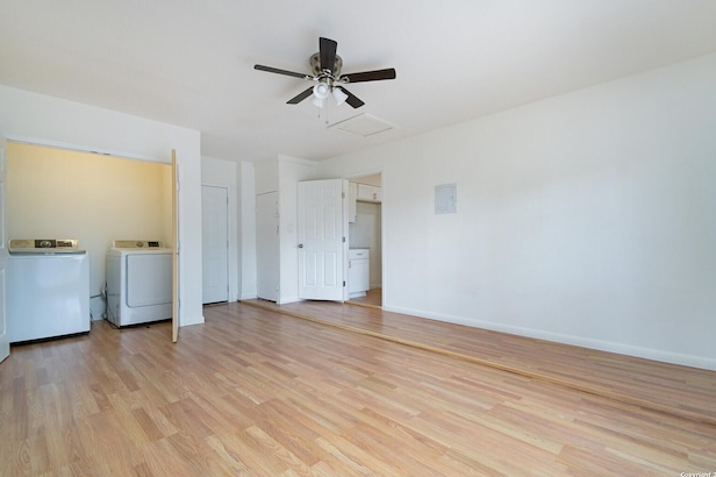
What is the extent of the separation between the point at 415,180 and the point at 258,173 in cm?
304

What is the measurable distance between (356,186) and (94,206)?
406cm

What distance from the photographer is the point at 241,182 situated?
574cm

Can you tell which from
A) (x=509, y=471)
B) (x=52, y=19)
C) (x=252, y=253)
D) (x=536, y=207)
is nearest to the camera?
(x=509, y=471)

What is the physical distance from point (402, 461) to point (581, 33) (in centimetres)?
294

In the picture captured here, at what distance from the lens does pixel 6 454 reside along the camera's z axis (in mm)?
1568

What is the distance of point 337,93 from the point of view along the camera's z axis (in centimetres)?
256

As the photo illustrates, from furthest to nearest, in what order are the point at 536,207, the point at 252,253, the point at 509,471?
1. the point at 252,253
2. the point at 536,207
3. the point at 509,471

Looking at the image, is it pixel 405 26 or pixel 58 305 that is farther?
pixel 58 305

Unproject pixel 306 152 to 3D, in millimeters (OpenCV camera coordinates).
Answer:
(-868, -1439, 5305)

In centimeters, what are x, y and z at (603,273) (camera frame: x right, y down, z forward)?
(232, 33, 297)

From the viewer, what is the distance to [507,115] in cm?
355

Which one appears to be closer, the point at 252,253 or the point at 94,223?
the point at 94,223

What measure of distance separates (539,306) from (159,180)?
18.8 feet

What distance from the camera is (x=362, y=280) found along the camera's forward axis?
19.9 ft

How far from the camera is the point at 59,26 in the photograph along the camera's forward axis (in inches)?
83.2

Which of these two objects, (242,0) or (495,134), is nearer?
(242,0)

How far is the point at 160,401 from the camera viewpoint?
2.10 meters

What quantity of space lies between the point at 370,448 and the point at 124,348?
287 cm

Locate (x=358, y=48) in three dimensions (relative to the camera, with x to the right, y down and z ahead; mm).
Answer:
(5, -1436, 2380)

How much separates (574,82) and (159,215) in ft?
19.1

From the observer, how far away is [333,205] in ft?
17.6

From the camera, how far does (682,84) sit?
2622 millimetres
